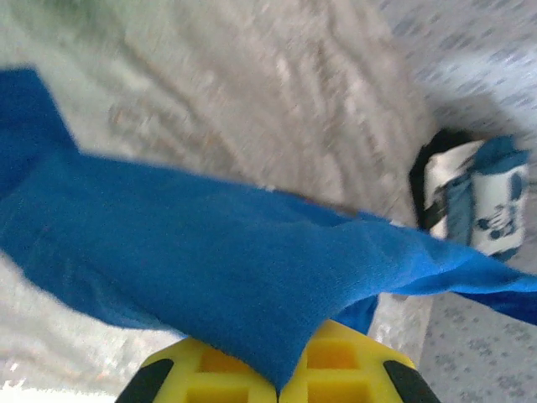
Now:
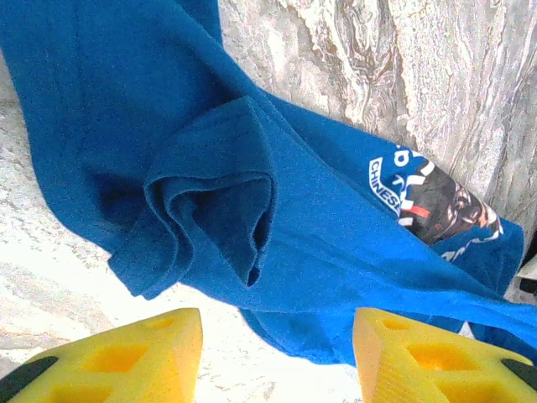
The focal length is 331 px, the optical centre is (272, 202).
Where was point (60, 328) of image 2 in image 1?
[23, 344]
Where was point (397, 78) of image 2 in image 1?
[220, 145]
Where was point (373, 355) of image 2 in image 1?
on the gripper
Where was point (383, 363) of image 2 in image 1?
on the gripper
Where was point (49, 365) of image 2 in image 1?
on the gripper
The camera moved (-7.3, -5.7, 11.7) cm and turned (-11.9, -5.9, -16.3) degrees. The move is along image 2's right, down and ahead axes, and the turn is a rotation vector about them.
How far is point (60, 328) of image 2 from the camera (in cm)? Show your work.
Match in image 1: (23, 344)
Lens distortion: small
With the camera's turn undone = (23, 344) rotated by (11.9, 5.9, 16.3) degrees = (64, 201)
Shift in y = 201 − 328 = -127 px
Pixels from centre = 201 − 202 = -1 px
Depth = (focal length × move down − pixels from centre × move ahead) / shift = (331 × (-5.7) − (-1) × 11.7) / (-127) = (-1886.7 − (-11.7)) / (-127) = -1875 / (-127) = 14.8 cm
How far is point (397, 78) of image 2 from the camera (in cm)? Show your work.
Match in image 1: (220, 145)
Lens distortion: small
With the camera's turn undone = (220, 145) rotated by (11.9, 5.9, 16.3) degrees = (281, 64)
Shift in x = 281 − 397 = -116 px
Pixels from centre = 281 − 272 = 9 px
Depth = (focal length × move right − pixels from centre × move ahead) / shift = (331 × (-7.3) − 9 × 11.7) / (-116) = (-2416.3 − 105.3) / (-116) = -2521.6 / (-116) = 21.7 cm
